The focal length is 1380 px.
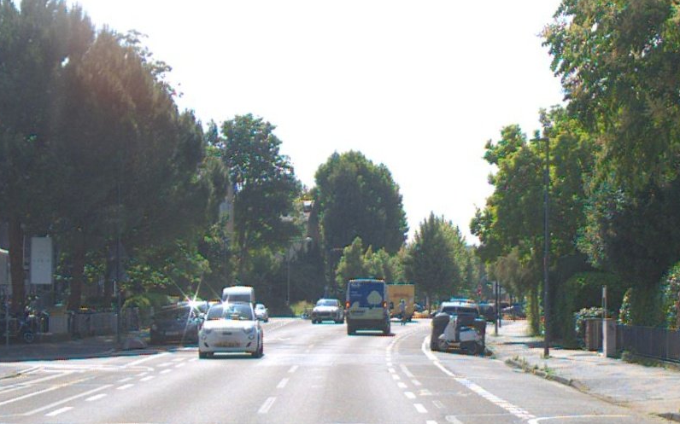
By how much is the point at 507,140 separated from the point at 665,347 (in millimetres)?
21708

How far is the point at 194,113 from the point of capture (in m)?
60.2

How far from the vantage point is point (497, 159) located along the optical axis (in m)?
56.2

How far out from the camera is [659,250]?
3659 cm

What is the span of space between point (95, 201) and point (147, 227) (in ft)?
26.1

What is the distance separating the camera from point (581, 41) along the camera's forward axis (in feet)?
62.8

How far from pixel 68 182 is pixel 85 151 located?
10.3 ft

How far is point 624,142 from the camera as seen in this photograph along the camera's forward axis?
1965 centimetres

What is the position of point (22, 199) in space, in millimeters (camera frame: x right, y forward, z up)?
(-10587, 46246, 385)

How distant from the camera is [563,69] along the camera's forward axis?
21058 mm

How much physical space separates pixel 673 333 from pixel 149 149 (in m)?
27.7

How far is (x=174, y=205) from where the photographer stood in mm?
56641

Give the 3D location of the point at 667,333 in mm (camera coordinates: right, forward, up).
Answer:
(7776, 32547, -2757)

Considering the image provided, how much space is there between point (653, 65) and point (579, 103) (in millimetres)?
1150

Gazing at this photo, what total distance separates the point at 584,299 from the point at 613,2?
27681 millimetres

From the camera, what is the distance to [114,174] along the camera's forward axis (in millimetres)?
48327

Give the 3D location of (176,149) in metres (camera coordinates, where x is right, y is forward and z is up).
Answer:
(-6.25, 53.09, 2.26)

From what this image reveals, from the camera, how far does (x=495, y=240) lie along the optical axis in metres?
57.2
